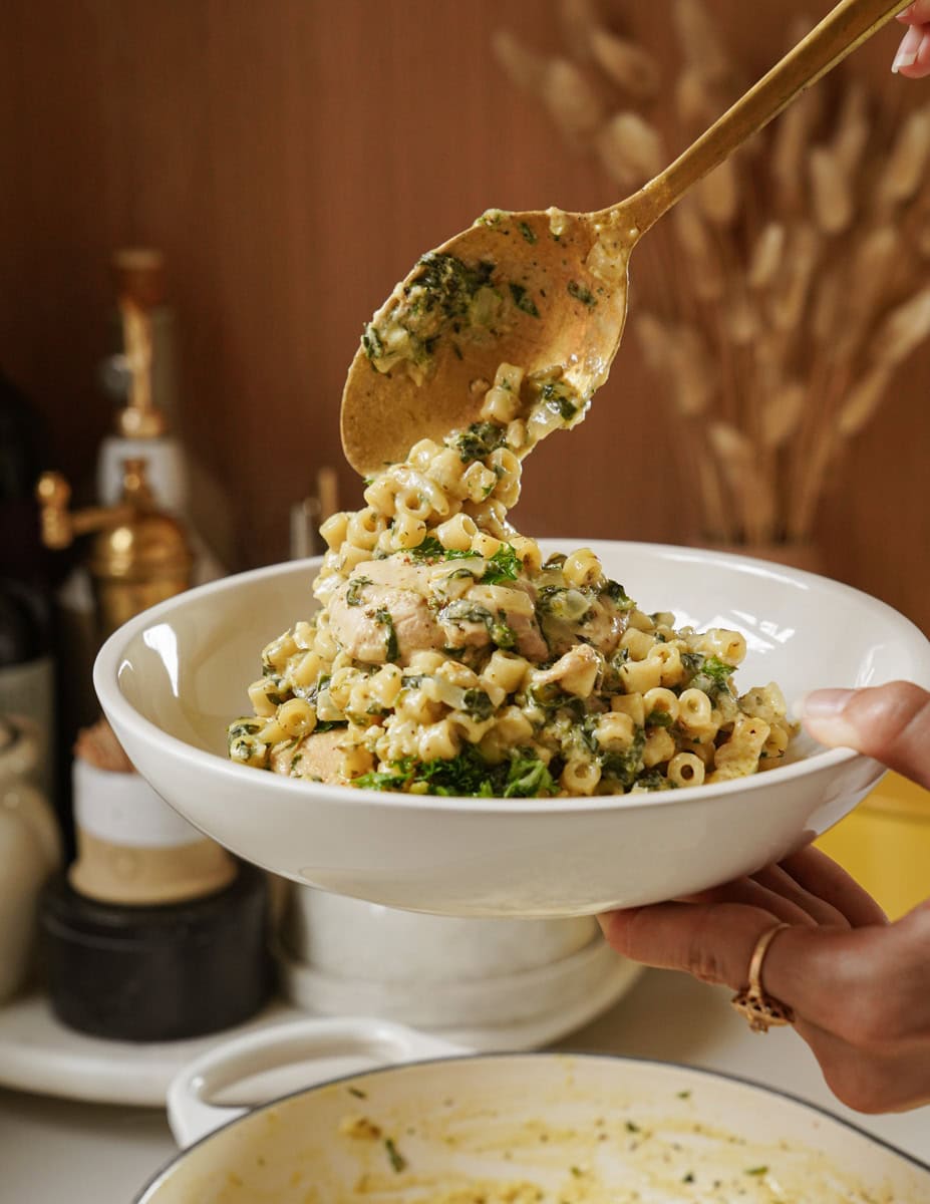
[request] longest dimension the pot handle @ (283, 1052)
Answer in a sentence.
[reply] I make the pot handle @ (283, 1052) about 95 mm.
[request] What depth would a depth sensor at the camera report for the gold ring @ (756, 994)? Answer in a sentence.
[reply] That's 515 mm.
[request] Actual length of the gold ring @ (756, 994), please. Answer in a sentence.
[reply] I'd guess 24 mm.
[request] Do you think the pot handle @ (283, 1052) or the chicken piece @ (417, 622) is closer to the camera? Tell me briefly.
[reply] Closer: the chicken piece
